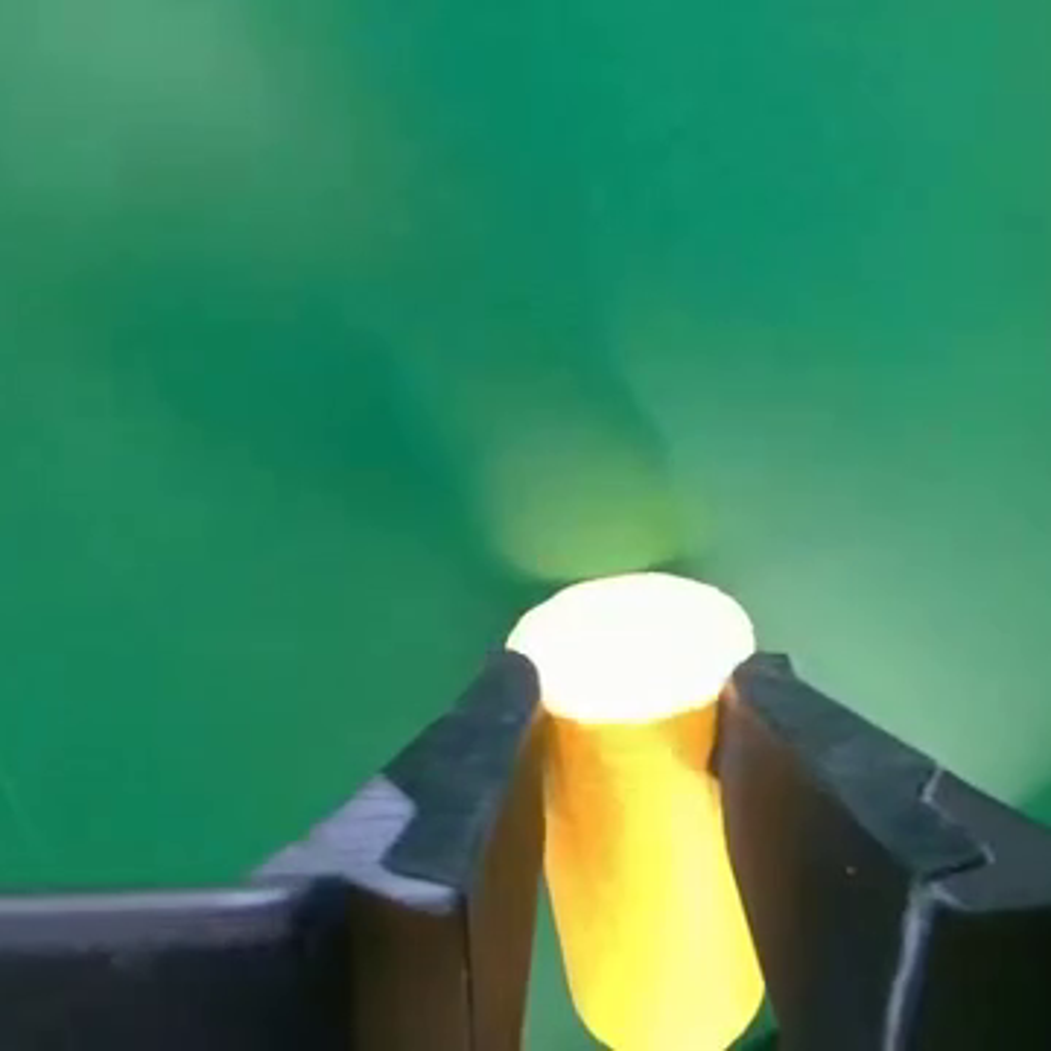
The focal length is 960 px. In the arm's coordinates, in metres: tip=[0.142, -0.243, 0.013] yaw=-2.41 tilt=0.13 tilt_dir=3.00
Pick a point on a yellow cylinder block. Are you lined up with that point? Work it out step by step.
Yellow cylinder block: at (626, 789)
Spot straight below the gripper: (643, 690)
Error right in the picture: about -0.003 m
Error up in the picture: about -0.008 m
Picture right, in the arm's axes = (cos(yaw), sin(yaw)) = (cos(-2.41), sin(-2.41)) = (-0.744, -0.668)
Picture up, in the arm's axes = (-sin(yaw), cos(yaw)) = (0.668, -0.744)
Move = error right * picture right + error up * picture up = -0.003 * (-0.744, -0.668) + (-0.008) * (0.668, -0.744) = (-0.003, 0.008) m
Goal = tip + move = (0.142, -0.243) + (-0.003, 0.008) = (0.139, -0.235) m
Distance to move = sqrt((-0.003)^2 + 0.008^2) = 0.009 m
Lined up (within 0.02 m)? 0.009 < 0.02, so yes
